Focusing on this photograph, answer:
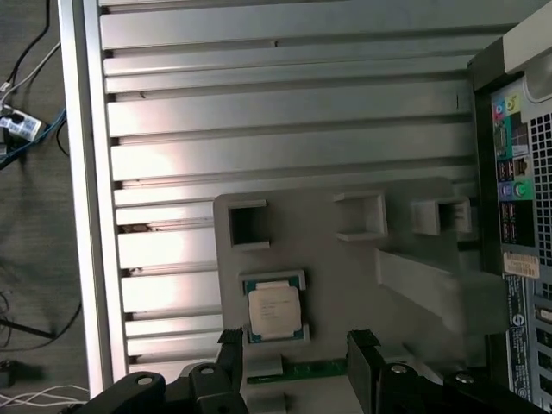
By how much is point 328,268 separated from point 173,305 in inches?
5.63

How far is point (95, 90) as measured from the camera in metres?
0.303

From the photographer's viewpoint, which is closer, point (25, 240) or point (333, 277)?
point (333, 277)

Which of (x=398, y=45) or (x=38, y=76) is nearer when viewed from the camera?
(x=398, y=45)

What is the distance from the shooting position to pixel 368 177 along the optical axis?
12.26 inches

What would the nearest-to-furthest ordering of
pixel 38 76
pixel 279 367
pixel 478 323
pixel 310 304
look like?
pixel 478 323 → pixel 279 367 → pixel 310 304 → pixel 38 76

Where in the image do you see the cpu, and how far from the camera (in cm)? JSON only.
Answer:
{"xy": [273, 310], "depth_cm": 28.9}

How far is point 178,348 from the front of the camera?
12.14 inches

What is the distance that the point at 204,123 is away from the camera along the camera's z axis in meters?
0.306

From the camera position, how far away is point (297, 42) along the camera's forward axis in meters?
0.310

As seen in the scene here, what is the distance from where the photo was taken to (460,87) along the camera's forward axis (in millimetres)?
313

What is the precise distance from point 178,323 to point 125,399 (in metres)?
0.232

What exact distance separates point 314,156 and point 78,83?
0.727 feet

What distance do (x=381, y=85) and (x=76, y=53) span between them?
27.7 centimetres

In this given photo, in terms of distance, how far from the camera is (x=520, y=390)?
299mm

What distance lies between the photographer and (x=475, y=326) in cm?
16.8

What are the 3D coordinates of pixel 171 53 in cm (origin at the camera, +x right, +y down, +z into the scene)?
(-9.4, -14.3, 30.6)

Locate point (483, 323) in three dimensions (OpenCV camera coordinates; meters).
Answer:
(0.103, 0.056, 0.168)
